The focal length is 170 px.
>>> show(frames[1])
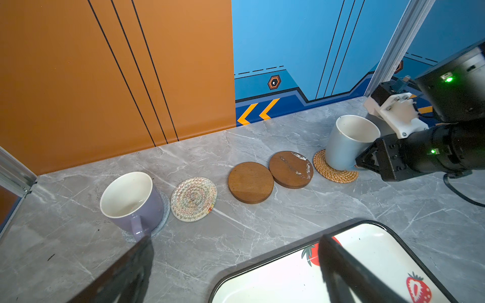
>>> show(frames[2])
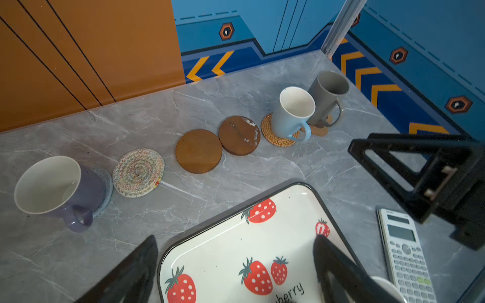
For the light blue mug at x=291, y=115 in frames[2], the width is 0.083 metres.
